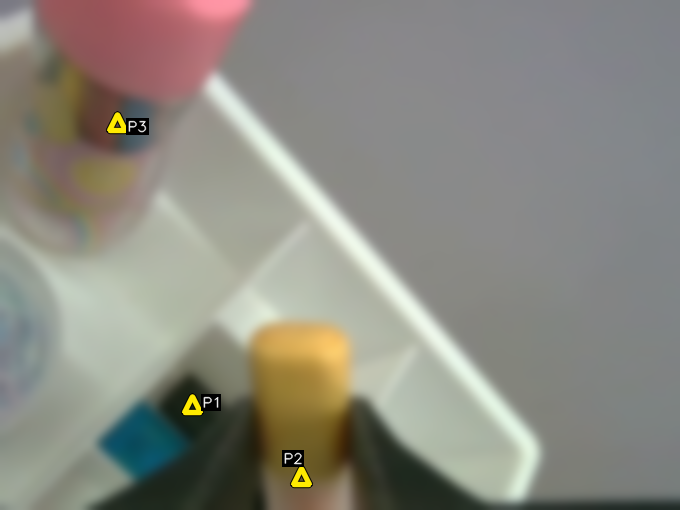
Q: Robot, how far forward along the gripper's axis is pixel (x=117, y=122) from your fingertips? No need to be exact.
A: 50 mm
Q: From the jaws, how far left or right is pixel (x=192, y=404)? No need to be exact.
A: Left 41 mm
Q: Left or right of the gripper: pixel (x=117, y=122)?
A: Left
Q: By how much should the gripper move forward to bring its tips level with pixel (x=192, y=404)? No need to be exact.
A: 28 mm
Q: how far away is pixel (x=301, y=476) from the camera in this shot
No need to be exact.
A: 139 mm
